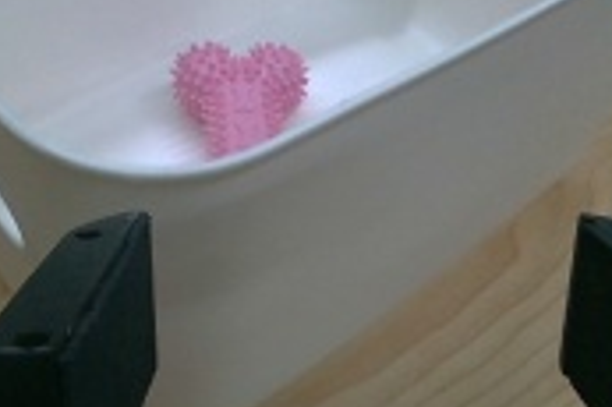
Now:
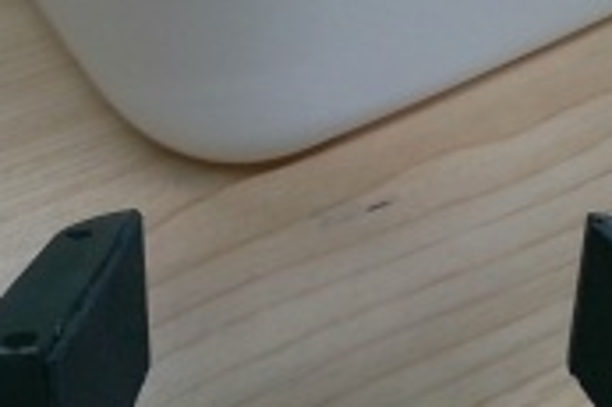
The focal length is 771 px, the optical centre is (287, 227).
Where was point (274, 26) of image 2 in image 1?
[203, 385]
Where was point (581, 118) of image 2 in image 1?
[420, 352]
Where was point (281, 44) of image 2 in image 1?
[209, 389]
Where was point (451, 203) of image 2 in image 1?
out of view
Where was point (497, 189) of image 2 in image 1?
out of view
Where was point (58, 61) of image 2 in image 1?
hidden
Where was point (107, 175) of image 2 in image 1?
out of view
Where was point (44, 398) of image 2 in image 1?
on the gripper
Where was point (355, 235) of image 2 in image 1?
out of view
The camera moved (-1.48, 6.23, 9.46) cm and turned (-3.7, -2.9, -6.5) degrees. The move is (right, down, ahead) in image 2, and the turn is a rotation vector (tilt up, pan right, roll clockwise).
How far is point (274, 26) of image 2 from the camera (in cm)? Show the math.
Same point in image 1: (203, 385)
Lens distortion: small
Without the rotation = (203, 385) rotated by (3.7, 2.9, 6.5) degrees = (229, 325)
Shift in y = 325 - 26 = 299 px
Pixels from centre = 325 - 227 = 98 px
Depth = (focal length * move down - pixels from centre * move ahead) / shift = (771 * 6.23 - 98 * 9.46) / 299 = (4803.33 - 927.08) / 299 = 3876.25 / 299 = 13.0 cm
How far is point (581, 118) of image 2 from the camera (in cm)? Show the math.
Same point in image 1: (420, 352)
Lens distortion: small
Without the rotation = (420, 352) rotated by (3.7, 2.9, 6.5) degrees = (447, 319)
Shift in y = 319 - 118 = 201 px
Pixels from centre = 319 - 227 = 92 px
Depth = (focal length * move down - pixels from centre * move ahead) / shift = (771 * 6.23 - 92 * 9.46) / 201 = (4803.33 - 870.32) / 201 = 3933.01 / 201 = 19.6 cm
